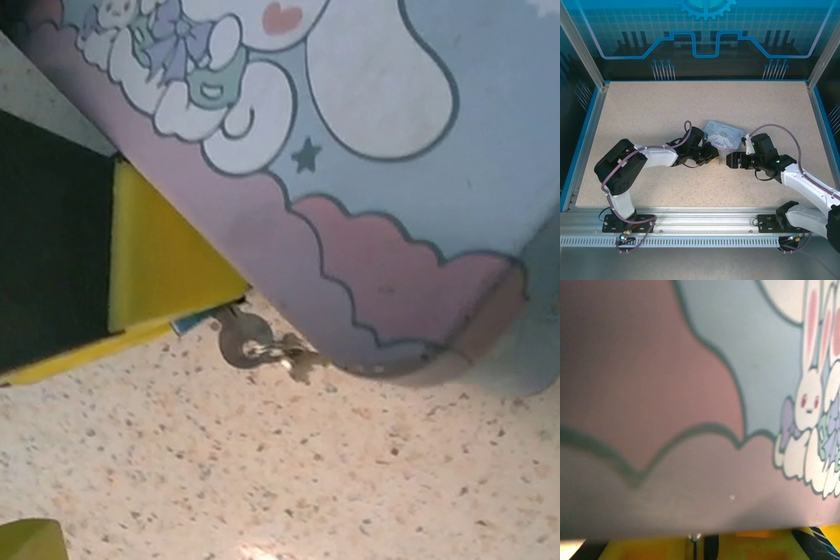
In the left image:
In this image, which is closer: the spot at (56, 558) or the spot at (108, 118)? Answer: the spot at (56, 558)
Check whether the spot at (76, 325) lies at a greater depth than the spot at (451, 118). Answer: yes
camera to the spot at (132, 5) distance pls Answer: 13.8 centimetres
I'm wondering how far the spot at (33, 161) is from the spot at (132, 5). Answer: 3.9 centimetres
How far away from the viewer does the spot at (144, 122) sit? Answer: 12.9 centimetres
